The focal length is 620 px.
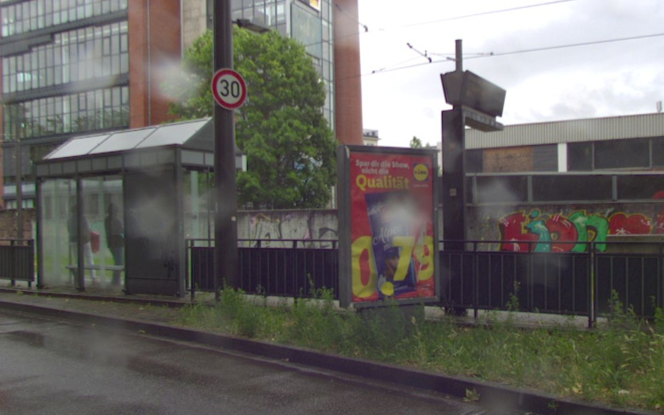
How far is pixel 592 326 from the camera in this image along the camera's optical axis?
6.09 m

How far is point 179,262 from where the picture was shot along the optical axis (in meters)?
10.6

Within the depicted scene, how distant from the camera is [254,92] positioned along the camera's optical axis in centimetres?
938

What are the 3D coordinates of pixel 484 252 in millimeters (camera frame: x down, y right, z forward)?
(550, 1918, 7647)

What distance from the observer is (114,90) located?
1649 inches

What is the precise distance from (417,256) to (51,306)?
7.55 metres

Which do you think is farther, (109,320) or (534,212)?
(534,212)

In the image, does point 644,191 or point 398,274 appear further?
point 644,191

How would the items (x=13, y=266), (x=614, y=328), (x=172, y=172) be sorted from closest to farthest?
(x=614, y=328) < (x=172, y=172) < (x=13, y=266)

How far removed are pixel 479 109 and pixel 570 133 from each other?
50.5 ft

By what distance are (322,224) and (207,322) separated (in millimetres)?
11509

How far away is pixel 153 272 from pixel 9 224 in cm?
2458

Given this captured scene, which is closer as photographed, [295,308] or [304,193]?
[295,308]

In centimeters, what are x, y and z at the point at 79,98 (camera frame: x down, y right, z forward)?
(-692, -1639, 4129)

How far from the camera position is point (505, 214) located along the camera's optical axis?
55.8 ft

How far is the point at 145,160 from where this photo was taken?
36.1ft

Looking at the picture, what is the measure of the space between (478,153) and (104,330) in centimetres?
1779

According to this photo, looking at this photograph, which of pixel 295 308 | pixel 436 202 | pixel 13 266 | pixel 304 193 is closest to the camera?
pixel 436 202

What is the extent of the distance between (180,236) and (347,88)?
474 cm

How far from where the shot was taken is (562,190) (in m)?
16.6

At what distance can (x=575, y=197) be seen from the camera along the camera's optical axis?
16541 mm

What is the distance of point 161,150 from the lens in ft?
35.7

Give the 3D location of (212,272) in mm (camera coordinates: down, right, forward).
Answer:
(1013, -1893, 9959)
